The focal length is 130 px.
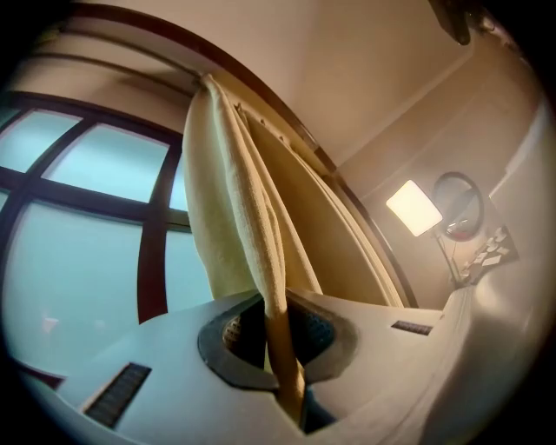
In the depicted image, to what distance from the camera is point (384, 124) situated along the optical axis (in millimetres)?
1409

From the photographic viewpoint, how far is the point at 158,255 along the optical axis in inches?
6.10

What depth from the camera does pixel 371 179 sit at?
152.4 centimetres

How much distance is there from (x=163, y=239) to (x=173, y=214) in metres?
0.055

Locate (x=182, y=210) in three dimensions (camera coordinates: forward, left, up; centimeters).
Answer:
(22.5, 18.6, 1.9)

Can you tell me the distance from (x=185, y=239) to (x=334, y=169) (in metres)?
1.127

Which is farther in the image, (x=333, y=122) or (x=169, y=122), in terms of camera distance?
(x=333, y=122)

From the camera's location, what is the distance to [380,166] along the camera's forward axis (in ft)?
4.847

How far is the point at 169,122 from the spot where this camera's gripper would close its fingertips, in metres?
0.580

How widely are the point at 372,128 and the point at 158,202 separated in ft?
7.976

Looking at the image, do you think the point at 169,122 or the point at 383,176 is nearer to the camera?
the point at 169,122

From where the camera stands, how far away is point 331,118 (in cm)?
122.7

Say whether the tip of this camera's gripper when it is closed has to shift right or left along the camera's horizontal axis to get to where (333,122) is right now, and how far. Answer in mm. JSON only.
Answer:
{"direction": "right", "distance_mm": 658}

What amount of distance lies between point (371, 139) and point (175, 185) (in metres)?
2.498

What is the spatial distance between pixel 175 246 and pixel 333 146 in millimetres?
1941

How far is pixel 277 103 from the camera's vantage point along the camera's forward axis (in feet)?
1.779

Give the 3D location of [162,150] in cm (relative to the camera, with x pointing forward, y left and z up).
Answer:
(25.1, 29.8, 18.1)

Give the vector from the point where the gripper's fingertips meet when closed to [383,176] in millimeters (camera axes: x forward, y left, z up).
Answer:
(1315, -1423, 639)

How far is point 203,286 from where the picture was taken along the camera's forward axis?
0.596 feet

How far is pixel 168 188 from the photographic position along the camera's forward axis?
0.734 feet

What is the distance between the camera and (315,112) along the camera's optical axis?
3.730 feet

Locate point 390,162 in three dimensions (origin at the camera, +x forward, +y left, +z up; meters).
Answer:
(1.387, -1.572, 0.810)

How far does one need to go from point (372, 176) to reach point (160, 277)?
2147 mm
